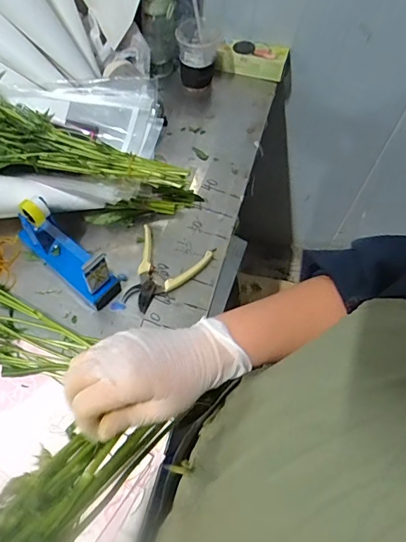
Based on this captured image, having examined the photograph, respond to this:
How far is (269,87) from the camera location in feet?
2.769

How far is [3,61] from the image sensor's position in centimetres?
75.8

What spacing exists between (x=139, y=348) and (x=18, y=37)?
27.49 inches

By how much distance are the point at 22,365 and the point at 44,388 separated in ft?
0.155

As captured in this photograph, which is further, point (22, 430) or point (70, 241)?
point (70, 241)

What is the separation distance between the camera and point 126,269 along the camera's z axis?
0.727 m

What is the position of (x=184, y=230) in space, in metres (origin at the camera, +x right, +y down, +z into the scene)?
(-0.036, -0.072, 0.756)

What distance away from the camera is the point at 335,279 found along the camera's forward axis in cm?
40.0

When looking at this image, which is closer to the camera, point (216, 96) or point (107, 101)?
point (107, 101)

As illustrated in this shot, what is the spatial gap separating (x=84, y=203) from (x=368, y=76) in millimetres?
568

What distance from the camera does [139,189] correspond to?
2.371 feet

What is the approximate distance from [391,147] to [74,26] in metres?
0.695

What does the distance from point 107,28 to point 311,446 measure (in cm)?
87.6

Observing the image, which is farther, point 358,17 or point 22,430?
point 358,17

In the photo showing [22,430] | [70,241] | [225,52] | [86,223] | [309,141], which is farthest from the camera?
[309,141]

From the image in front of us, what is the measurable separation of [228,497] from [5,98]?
76.6 cm

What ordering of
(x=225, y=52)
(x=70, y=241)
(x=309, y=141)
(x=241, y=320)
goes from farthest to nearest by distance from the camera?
(x=309, y=141) → (x=225, y=52) → (x=70, y=241) → (x=241, y=320)

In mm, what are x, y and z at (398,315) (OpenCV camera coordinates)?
(114, 27, 264)

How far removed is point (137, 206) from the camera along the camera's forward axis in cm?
74.8

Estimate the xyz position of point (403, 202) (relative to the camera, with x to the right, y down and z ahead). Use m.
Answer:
(0.479, -0.166, 1.086)

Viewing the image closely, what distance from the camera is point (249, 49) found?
82.1cm

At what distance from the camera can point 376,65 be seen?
2.591 ft

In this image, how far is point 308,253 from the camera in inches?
17.01
